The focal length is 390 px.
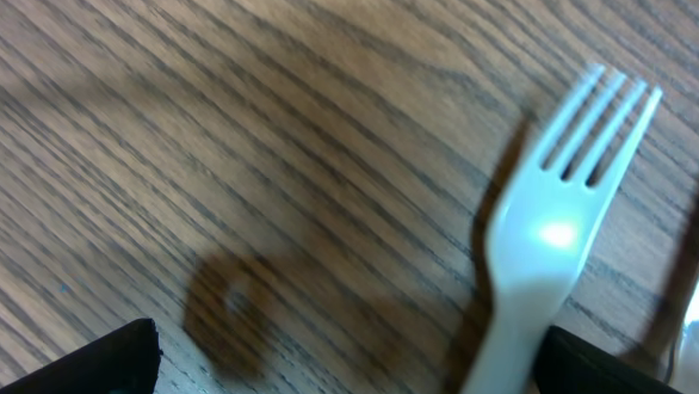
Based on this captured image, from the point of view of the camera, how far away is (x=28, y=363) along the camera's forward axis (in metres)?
0.110

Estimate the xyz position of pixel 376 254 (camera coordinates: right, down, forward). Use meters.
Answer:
(0.007, 0.015, 0.101)

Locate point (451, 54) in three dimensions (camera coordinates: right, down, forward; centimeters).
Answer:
(2.6, -3.6, 9.8)

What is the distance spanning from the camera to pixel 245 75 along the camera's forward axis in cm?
10.3

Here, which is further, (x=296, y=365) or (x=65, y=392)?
(x=296, y=365)

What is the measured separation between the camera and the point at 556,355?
0.280 feet

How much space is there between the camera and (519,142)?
9.7 cm

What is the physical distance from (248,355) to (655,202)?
0.366 feet

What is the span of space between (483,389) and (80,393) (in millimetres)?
90

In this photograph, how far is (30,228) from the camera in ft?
0.358

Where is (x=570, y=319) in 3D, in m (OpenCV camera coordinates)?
(0.056, 0.031, 0.097)

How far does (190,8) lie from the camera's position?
0.104 m

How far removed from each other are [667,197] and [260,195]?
0.335 feet

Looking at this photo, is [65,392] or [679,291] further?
[679,291]

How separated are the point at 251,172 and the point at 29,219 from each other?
0.066 metres

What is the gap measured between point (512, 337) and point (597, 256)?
29 mm

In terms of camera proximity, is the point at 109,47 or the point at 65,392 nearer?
the point at 65,392

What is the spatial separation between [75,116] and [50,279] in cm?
4.7

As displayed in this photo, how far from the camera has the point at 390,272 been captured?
0.330ft

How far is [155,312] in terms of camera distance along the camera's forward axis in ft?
0.349

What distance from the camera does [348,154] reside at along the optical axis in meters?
0.101
